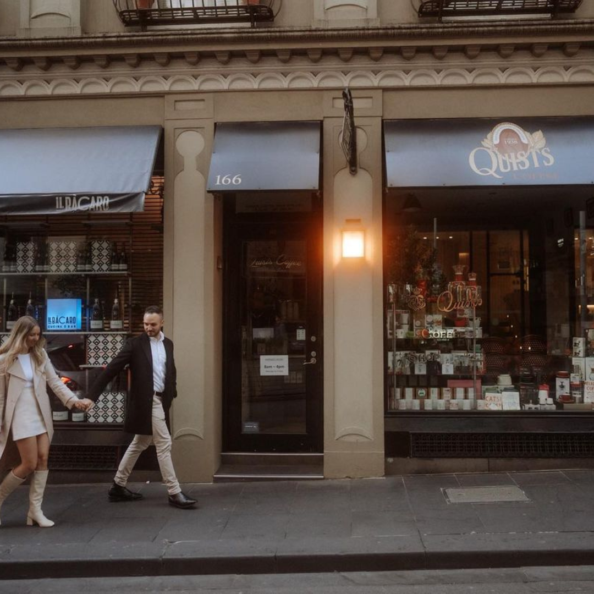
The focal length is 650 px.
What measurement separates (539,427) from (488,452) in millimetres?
707

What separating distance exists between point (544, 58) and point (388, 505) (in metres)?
5.58

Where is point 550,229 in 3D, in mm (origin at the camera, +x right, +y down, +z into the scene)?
(3349, -898, 8539)

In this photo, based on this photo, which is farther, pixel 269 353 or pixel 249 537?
pixel 269 353

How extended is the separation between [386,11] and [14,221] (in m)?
5.51

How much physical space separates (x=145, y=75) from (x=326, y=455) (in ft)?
17.1

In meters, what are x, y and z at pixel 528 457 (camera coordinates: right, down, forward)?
(2.77, 1.92, 7.73)

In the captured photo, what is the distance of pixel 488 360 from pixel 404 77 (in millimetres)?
3758

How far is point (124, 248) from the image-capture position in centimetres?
843

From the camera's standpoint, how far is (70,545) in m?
5.74

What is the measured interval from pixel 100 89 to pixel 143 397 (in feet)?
13.2

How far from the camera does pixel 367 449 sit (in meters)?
7.79

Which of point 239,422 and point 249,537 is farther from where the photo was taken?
point 239,422

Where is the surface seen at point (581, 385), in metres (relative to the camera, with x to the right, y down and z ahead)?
(3.65, 1.13, 8.27)

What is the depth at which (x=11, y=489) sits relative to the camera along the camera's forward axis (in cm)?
627

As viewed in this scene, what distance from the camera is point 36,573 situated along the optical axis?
5.41 m

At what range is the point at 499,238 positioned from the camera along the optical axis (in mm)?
8555

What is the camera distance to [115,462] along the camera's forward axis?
7.89 meters

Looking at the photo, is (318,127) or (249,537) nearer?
(249,537)

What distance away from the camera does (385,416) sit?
26.1ft

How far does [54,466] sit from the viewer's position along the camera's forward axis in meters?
7.92
